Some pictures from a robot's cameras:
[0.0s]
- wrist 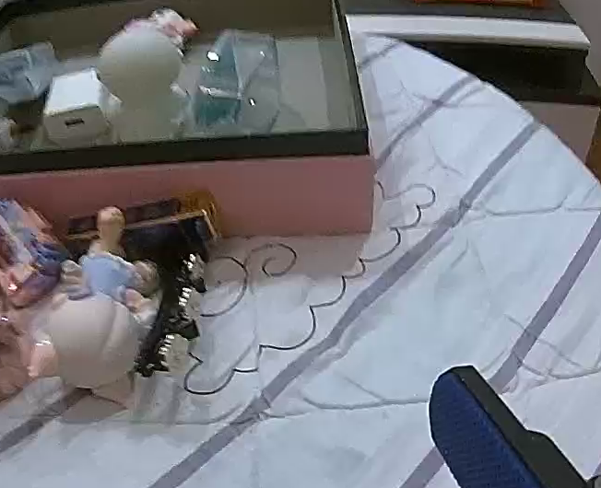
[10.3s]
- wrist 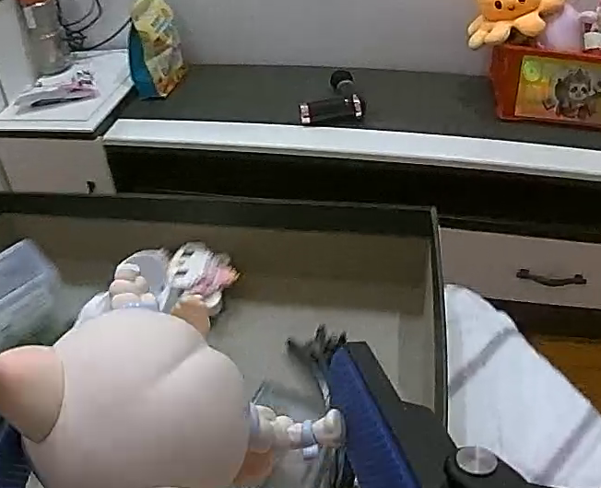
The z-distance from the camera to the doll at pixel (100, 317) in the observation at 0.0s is 212 mm.
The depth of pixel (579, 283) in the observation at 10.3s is 1079 mm.
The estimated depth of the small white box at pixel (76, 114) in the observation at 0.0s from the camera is 333 mm.
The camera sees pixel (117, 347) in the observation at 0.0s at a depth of 212 mm.
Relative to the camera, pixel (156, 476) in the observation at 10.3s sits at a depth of 88 mm.
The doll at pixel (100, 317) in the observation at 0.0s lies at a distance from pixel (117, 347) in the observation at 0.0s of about 14 mm.
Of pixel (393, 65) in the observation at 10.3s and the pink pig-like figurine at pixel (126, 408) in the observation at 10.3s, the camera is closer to the pink pig-like figurine at pixel (126, 408) in the observation at 10.3s.
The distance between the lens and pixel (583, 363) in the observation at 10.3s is 1113 mm.
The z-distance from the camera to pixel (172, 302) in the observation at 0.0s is 230 mm.
